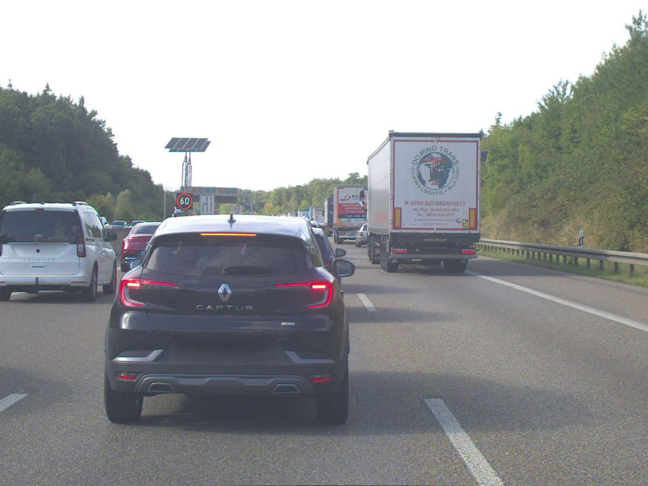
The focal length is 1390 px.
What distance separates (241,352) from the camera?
957cm

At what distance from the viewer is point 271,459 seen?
29.5ft

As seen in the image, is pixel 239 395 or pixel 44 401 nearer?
pixel 239 395

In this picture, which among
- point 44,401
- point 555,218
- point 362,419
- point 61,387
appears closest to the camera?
point 362,419

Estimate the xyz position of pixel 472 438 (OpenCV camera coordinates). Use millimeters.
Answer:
(1047, 1367, 9788)

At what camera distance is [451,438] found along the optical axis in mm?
9816

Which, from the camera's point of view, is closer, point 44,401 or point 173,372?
point 173,372

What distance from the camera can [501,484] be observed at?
805 centimetres

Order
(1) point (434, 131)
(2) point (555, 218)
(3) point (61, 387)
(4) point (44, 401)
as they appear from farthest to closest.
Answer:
1. (2) point (555, 218)
2. (1) point (434, 131)
3. (3) point (61, 387)
4. (4) point (44, 401)

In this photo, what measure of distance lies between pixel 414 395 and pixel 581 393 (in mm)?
1607

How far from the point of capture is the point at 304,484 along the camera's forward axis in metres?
8.09

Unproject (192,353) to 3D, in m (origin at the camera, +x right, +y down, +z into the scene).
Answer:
(-0.90, 0.75, 9.54)

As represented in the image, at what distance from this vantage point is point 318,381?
953cm

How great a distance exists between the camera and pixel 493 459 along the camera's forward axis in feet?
29.8

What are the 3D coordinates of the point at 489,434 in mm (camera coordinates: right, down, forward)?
(1196, 1376, 10047)

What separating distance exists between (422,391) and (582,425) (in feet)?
7.60

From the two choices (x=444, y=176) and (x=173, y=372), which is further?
(x=444, y=176)

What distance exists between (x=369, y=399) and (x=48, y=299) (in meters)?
15.2

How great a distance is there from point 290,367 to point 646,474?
2.51m

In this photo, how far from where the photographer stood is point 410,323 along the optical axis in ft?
67.5

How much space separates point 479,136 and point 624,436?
28893 millimetres

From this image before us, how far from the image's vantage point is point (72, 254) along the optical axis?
24801 millimetres

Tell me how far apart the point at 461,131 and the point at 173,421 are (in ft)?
95.0
